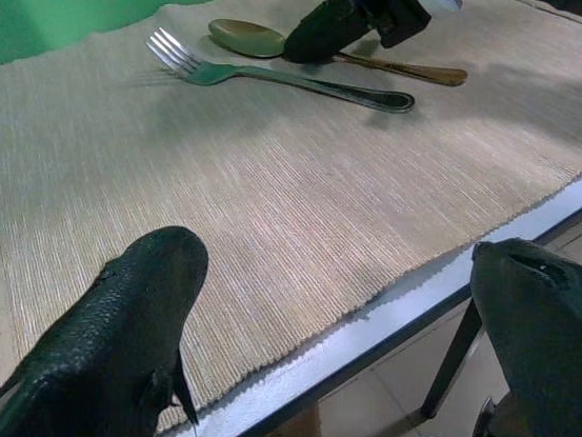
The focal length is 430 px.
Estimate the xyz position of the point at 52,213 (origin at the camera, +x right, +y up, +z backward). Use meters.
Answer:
(-0.125, 0.003, -0.225)

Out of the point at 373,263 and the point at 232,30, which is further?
the point at 232,30

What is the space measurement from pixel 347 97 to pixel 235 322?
154 mm

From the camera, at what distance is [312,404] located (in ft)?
0.532

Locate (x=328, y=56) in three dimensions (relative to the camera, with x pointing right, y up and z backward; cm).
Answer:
(2.5, 10.7, -28.1)

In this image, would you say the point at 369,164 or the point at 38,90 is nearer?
the point at 369,164

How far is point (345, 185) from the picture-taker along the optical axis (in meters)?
0.215

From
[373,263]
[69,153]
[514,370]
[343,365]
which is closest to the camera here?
[514,370]

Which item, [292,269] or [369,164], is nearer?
[292,269]

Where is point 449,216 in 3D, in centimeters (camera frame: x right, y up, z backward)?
(7.4, 0.1, -19.7)

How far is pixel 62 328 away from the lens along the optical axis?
63mm

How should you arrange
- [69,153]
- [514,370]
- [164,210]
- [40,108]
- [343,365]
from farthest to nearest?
[40,108]
[69,153]
[164,210]
[343,365]
[514,370]

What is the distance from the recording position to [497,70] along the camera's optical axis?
26.6 cm

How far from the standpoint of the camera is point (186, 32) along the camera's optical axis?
0.328 meters

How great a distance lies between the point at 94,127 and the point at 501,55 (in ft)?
0.873

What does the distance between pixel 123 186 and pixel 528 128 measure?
8.73 inches

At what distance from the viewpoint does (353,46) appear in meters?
0.297

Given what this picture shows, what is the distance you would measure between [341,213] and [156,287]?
13.7cm

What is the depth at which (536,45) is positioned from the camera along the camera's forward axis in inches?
10.98

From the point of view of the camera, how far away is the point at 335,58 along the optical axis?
0.289m

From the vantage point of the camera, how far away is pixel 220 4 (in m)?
0.358

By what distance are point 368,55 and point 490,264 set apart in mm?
231

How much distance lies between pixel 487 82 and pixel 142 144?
21.2cm
